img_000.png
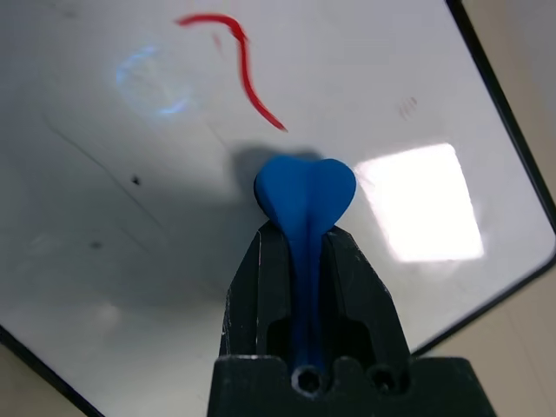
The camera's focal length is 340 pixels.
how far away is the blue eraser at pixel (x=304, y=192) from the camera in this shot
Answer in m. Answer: I'd estimate 0.107 m.
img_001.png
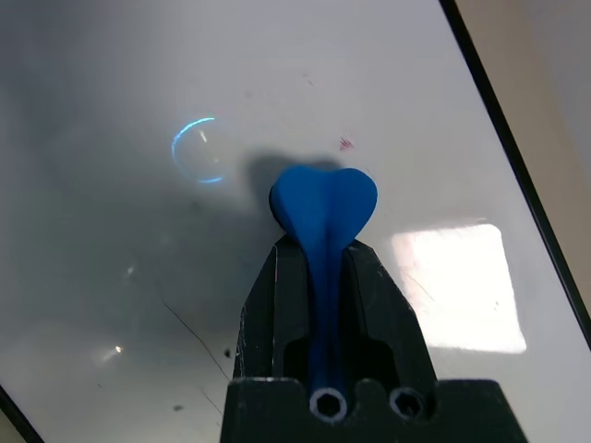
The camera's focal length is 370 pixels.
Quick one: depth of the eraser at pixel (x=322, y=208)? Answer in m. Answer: Roughly 0.108 m from the viewpoint.
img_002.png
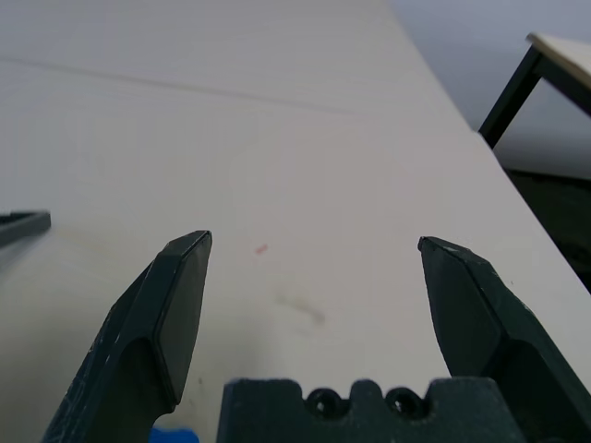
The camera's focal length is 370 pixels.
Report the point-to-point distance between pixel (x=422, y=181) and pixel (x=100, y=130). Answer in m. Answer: They're about 0.255 m apart.
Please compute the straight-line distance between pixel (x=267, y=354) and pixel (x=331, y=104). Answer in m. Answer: My estimate is 0.252 m.
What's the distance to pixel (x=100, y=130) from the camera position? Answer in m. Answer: Somewhere near 0.282 m.
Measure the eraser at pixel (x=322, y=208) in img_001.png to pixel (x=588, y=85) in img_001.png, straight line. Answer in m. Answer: 0.103 m
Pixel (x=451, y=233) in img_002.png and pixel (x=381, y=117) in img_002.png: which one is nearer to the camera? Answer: Pixel (x=451, y=233) in img_002.png is nearer.
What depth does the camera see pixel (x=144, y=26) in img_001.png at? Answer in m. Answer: Roughly 0.113 m.
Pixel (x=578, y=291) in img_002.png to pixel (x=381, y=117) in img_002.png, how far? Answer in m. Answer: I'd say 0.208 m.
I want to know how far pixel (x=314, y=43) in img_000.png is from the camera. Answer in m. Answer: Pixel (x=314, y=43) in img_000.png sits about 0.111 m away.
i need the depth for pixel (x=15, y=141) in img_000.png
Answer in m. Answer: Approximately 0.109 m.
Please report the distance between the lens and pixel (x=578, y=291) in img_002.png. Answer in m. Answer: Approximately 0.228 m.
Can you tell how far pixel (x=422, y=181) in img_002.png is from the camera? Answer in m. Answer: Roughly 0.285 m.
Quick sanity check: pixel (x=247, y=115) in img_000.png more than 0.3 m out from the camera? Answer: Nope.
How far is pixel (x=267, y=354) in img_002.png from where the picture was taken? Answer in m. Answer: 0.177 m or so.
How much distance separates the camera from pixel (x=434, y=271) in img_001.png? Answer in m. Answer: It's roughly 0.130 m from the lens.
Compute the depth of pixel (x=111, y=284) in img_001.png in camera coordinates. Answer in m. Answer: Estimated at 0.123 m.
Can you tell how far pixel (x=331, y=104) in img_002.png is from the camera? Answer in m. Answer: It's 0.349 m away.
